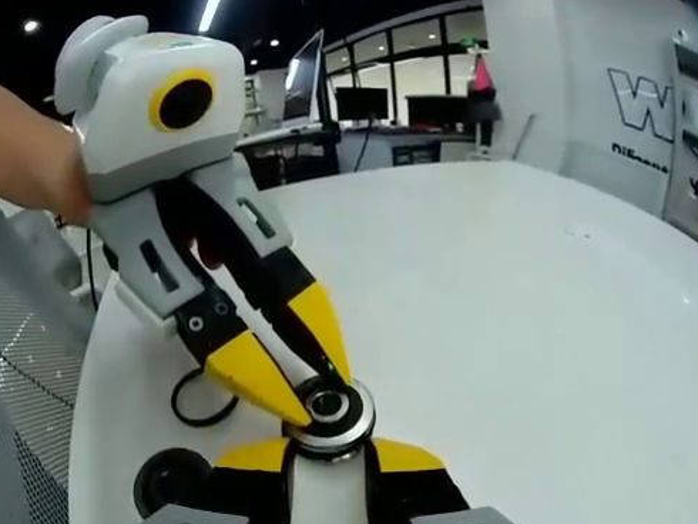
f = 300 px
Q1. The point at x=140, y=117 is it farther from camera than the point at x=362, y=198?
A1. Nope

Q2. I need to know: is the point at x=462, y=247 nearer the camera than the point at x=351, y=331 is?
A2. Nope

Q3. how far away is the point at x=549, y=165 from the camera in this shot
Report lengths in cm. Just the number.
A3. 136.1

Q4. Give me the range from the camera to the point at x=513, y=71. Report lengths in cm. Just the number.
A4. 163.6

